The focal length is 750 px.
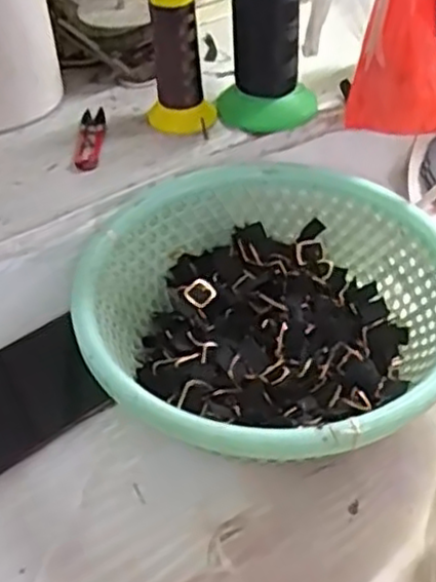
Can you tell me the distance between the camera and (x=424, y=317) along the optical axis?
53.8cm

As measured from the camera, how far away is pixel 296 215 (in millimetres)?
616

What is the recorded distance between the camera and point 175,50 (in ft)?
2.026

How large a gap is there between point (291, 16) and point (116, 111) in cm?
17.9

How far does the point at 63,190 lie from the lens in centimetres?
59.0

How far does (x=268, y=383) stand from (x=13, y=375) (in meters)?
0.182

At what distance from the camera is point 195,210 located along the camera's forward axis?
1.972 ft

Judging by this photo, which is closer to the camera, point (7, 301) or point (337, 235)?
point (7, 301)

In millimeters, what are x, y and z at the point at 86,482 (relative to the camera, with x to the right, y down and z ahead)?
(-87, 128, 501)

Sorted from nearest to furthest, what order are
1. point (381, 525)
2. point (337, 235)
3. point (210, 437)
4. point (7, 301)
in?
1. point (210, 437)
2. point (381, 525)
3. point (7, 301)
4. point (337, 235)

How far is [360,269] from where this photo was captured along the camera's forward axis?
1.970 ft

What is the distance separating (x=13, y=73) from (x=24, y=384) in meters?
0.275

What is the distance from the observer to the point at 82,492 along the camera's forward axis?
49.6 centimetres

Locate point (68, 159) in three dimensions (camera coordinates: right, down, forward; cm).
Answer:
(-12.0, -10.6, 61.9)

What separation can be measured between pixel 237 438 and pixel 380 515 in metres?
0.126

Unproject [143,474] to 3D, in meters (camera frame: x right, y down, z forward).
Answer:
(-0.050, 0.124, 0.503)

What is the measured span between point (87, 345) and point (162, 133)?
24.0 centimetres

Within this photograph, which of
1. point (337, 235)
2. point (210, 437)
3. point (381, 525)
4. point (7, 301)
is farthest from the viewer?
point (337, 235)

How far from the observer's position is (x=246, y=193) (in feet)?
1.992

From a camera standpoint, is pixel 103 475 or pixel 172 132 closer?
pixel 103 475

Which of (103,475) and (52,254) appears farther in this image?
(52,254)

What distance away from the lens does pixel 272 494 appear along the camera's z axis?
19.02 inches

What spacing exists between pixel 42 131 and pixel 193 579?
40.2 cm
